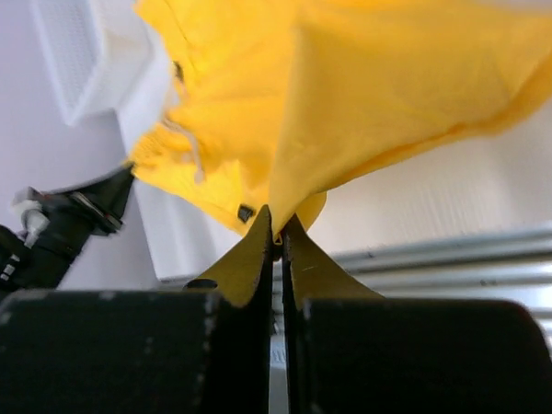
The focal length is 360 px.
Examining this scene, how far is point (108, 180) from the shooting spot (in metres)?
0.517

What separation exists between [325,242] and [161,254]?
0.398 m

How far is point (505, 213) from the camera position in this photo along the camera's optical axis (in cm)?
29.9

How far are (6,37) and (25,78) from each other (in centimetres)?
9.7

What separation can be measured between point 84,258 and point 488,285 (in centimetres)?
74.6

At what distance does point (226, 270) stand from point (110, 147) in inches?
35.19

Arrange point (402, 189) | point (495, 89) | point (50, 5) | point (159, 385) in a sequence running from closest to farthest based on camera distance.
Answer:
1. point (159, 385)
2. point (495, 89)
3. point (402, 189)
4. point (50, 5)

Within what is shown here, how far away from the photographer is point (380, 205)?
37.5 cm

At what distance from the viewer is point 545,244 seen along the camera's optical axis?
281 millimetres

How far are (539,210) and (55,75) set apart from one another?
3.019 ft

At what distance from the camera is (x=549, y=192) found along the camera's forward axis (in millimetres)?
279

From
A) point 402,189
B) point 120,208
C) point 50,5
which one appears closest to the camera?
point 402,189

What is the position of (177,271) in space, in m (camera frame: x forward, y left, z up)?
(0.664, 0.183, -0.120)

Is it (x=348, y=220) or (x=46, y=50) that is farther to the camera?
(x=46, y=50)

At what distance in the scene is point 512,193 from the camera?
29.4 cm

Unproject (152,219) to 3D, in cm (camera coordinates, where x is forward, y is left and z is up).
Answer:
(71.6, 24.6, -2.5)

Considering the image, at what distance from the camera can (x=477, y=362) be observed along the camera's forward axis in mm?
31

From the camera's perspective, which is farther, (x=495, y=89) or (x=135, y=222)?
(x=135, y=222)

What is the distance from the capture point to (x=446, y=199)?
0.329 m

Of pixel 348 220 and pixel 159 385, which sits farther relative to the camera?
pixel 348 220

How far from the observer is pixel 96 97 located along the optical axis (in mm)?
696

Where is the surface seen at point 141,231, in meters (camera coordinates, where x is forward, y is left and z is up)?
(0.836, 0.313, -0.057)

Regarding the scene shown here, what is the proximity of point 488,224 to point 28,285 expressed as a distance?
507 millimetres
